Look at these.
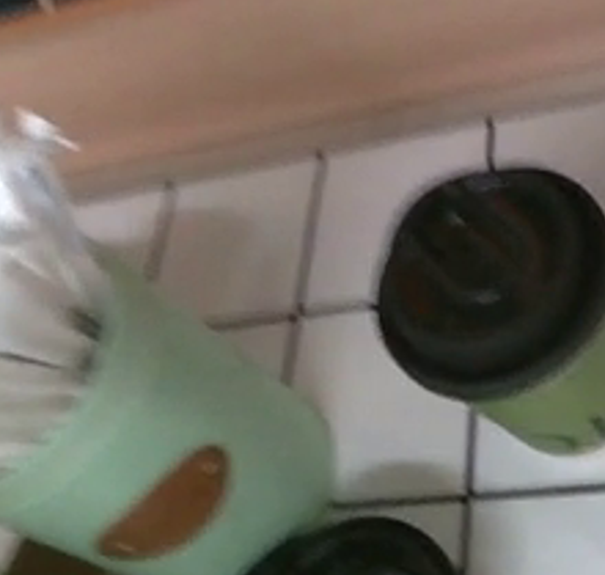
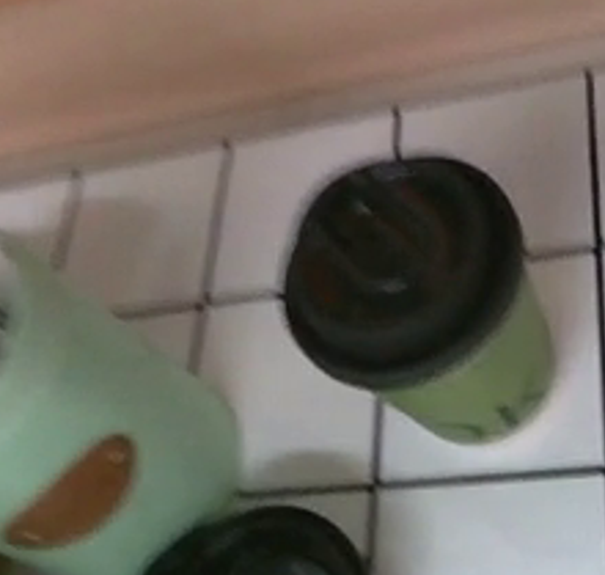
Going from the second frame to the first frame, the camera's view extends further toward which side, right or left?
left

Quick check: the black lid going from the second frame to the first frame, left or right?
right

